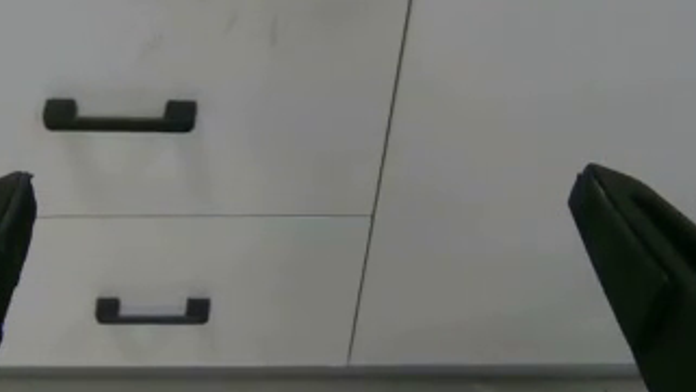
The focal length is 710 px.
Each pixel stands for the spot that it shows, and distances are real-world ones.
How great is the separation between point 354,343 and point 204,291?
16.5 cm

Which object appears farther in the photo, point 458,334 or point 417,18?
point 458,334

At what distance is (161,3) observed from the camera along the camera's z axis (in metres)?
0.434

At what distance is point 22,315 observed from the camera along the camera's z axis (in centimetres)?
62.1

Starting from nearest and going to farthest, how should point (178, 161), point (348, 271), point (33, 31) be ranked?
point (33, 31) → point (178, 161) → point (348, 271)

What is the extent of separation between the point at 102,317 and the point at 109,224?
0.333 feet

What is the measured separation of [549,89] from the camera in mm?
513

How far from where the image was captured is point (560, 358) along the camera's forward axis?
0.755m

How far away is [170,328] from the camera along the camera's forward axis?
25.63 inches

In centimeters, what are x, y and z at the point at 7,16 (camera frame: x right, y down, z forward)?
(-21.2, -11.2, 42.9)

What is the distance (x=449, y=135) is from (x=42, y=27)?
0.286 m

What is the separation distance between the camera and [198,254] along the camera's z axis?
587 millimetres

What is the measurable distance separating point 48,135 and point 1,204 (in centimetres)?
41.1

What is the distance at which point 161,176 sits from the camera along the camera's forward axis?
0.525m

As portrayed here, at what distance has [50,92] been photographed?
467mm

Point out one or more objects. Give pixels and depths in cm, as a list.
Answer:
- drawer fronts [217,55]: 46.2 cm

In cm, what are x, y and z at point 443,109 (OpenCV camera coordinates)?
(6.4, -5.9, 51.3)

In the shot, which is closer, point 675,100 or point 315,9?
point 315,9
